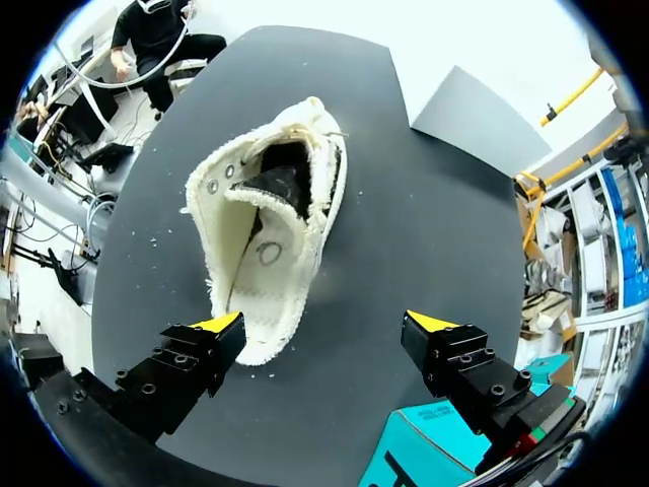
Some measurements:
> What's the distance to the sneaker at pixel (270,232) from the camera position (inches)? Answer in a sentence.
The depth is 8.0 inches.
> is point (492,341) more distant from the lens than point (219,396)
yep
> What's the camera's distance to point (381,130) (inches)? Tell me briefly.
11.0 inches.
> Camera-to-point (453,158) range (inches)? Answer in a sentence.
Its depth is about 11.7 inches.
